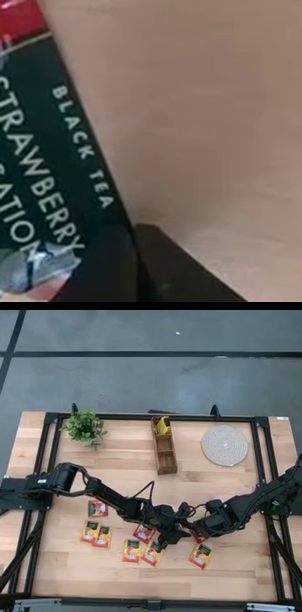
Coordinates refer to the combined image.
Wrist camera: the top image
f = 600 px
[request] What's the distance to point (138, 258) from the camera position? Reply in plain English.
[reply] The camera's distance to point (138, 258) comes out to 3.5 in.
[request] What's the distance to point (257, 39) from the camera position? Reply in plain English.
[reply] The camera's distance to point (257, 39) comes out to 3.5 in.
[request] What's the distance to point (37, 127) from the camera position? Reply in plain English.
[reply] The camera's distance to point (37, 127) comes out to 3.7 in.
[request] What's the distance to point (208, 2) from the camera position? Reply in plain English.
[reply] The camera's distance to point (208, 2) comes out to 3.5 in.
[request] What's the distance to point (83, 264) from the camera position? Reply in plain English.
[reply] The camera's distance to point (83, 264) comes out to 3.4 in.
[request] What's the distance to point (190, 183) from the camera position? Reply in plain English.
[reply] The camera's distance to point (190, 183) comes out to 3.9 in.
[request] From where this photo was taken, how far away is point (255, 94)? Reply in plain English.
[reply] Measured from the camera, point (255, 94) is 3.7 in away.
